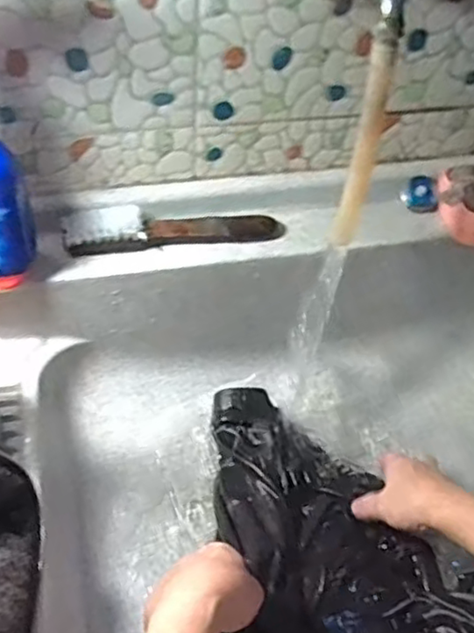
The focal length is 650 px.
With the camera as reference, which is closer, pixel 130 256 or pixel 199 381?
pixel 130 256

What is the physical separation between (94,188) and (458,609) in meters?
0.512

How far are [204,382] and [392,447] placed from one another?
221mm

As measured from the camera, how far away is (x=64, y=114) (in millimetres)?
584

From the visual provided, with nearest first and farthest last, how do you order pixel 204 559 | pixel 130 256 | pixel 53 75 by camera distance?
pixel 204 559, pixel 53 75, pixel 130 256

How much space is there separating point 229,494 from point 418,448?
23.2 cm

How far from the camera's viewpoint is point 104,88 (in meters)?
0.579

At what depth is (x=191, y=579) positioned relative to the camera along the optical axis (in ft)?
1.348

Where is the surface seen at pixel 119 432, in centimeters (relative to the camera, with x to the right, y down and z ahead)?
(-12.6, 12.5, 68.7)

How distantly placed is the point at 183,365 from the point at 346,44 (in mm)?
344

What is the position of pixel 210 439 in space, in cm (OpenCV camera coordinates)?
(-2.9, 13.4, 69.5)

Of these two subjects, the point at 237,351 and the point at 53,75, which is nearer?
the point at 53,75

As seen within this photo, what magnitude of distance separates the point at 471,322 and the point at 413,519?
0.283 meters

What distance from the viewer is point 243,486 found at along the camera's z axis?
0.637 metres

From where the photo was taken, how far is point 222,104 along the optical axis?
2.022 feet

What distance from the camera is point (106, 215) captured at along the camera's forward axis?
24.68 inches

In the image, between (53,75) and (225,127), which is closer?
(53,75)

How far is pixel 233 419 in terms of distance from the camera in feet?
2.217

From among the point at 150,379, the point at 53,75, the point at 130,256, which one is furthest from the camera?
the point at 150,379

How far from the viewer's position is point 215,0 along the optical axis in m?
0.549

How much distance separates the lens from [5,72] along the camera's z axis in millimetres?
550

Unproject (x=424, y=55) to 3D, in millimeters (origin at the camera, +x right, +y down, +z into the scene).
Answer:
(169, -235, 628)

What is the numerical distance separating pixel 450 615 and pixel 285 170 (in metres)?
0.446
